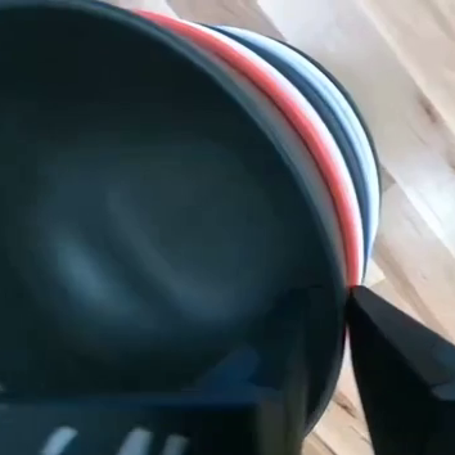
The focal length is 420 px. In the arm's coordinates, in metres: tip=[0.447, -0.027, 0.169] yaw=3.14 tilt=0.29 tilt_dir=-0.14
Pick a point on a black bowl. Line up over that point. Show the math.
Black bowl: pixel (104, 220)
Going straight down, the gripper lands at: (387, 178)
Gap right in the picture ≈ -0.097 m
Gap up in the picture ≈ 0.005 m, ignoring height (the point only appears below the landing spot because of the viewpoint)
Picture right, in the arm's axes = (cos(yaw), sin(yaw)) = (cos(3.14), sin(3.14)) = (-1.000, 0.002)
Picture up, in the arm's axes = (-sin(yaw), cos(yaw)) = (-0.002, -1.000)
Move = gap right × picture right + gap up × picture up = -0.097 × (-1.000, 0.002) + 0.005 × (-0.002, -1.000) = (0.097, -0.005) m
New position = tip + move = (0.447, -0.027) + (0.097, -0.005) = (0.544, -0.032) m
Length of the move = √(0.097² + (-0.005)²) = 0.097 m
Lined up to begin with (within 0.02 m)? 0.097 ≥ 0.02, so no
